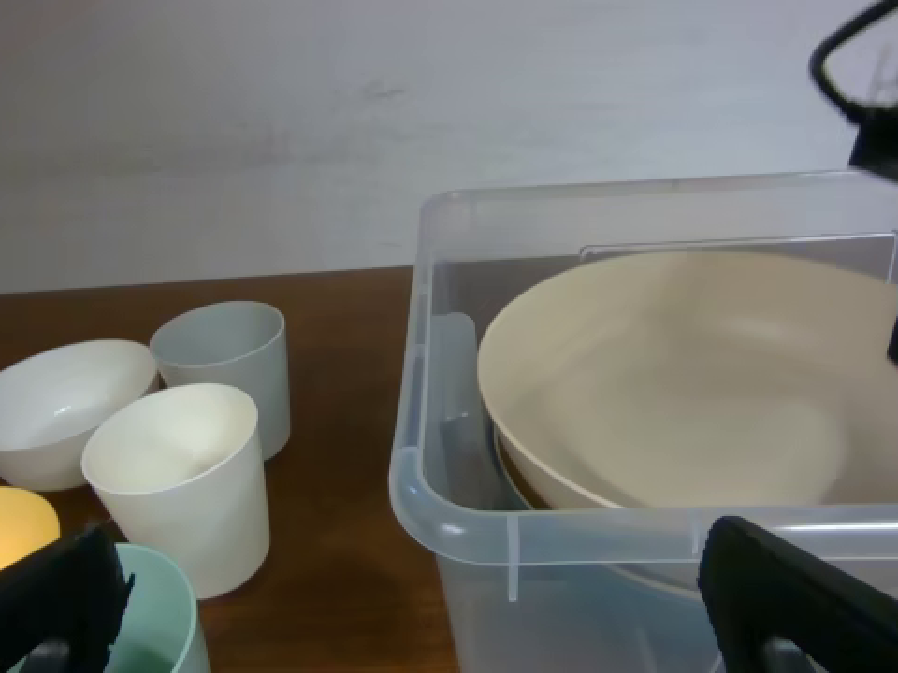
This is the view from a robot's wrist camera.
> Find the left/right offset of the container at [552, 614] relative to the tips of the gripper. Give it in centimetres. Use a full sentence.
The left/right displacement of the container at [552, 614] relative to the tool tip is 3.3 cm right.
> How far must the end effector move forward until its tips are level with the container at [552, 614]? Give it in centimetres. Use a full sentence.
Depth-wise, along the approach, the container at [552, 614] lies in front of the fingers by 3.1 cm.
> Left or right: which way must the jaws travel to line up with the white bowl at [32, 412]? Use a full sentence.
To reach the white bowl at [32, 412], the hand has to go left.
> Along the tool's pointing axis, how far past the tip is the white bowl at [32, 412]? Give it in centimetres. Use a full sentence.
In the gripper's forward direction, the gap from the tips to the white bowl at [32, 412] measures 27.3 cm.
> How far is the container at [552, 614] displaced vertically from the end effector's aim, in the end effector frame? Give it in centimetres. Use a full sentence.
In the tool frame, the up-or-down offset from the tool line to the container at [552, 614] is 5.1 cm down.
